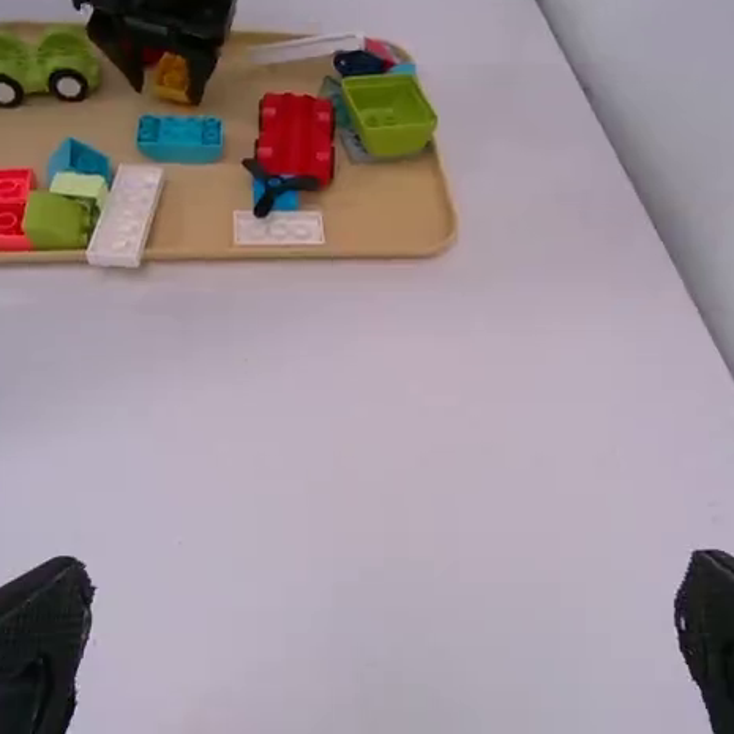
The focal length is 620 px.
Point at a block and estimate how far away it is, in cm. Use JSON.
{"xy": [168, 138], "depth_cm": 47.1}
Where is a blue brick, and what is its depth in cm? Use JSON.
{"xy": [79, 158], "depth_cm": 44.2}
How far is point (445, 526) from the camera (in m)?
0.367
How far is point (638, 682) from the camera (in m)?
0.337
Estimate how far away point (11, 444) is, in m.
0.355
